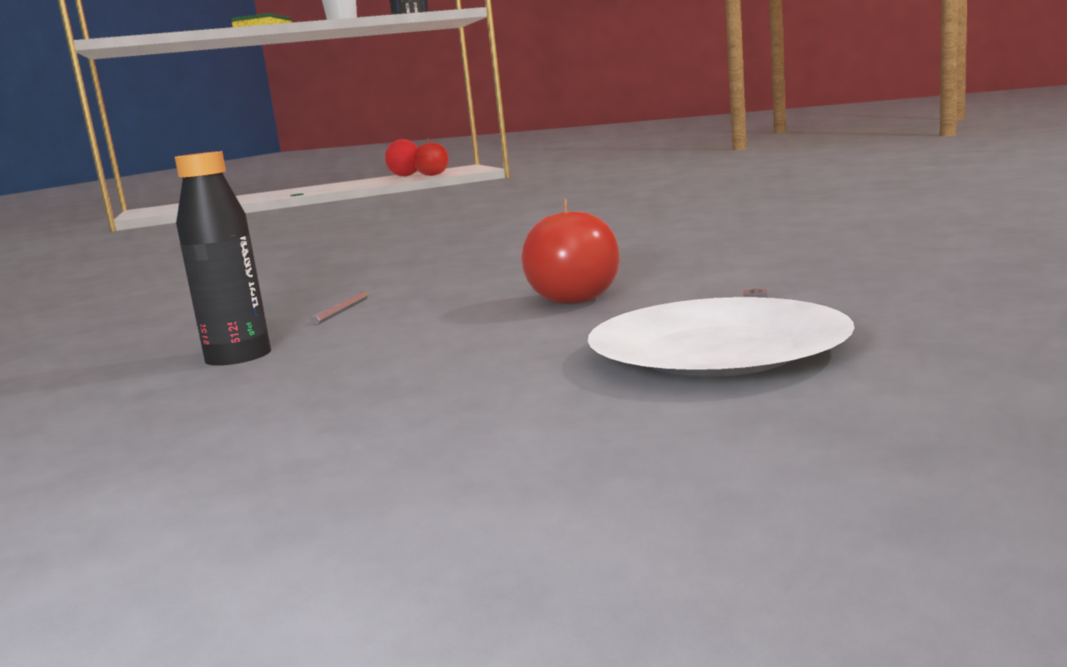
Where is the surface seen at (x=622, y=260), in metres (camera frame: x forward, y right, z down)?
(0.825, 0.081, -0.066)

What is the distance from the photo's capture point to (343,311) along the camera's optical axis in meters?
0.738

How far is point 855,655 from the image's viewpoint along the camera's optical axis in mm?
248

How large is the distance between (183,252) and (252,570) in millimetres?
332

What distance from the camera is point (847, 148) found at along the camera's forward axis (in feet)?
5.248

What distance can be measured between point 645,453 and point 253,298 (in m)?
0.334

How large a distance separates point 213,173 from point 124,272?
1.825ft

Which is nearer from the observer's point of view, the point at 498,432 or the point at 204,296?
the point at 498,432

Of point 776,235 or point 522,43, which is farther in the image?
point 522,43

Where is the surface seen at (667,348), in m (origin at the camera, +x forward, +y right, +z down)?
(0.530, 0.078, 0.009)

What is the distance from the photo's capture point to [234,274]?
1.980ft

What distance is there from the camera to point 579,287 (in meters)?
0.653

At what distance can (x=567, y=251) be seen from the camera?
644 millimetres

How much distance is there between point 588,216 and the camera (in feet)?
2.179

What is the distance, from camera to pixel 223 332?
0.608m

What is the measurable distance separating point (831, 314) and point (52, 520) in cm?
41.6

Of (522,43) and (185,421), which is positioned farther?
(522,43)
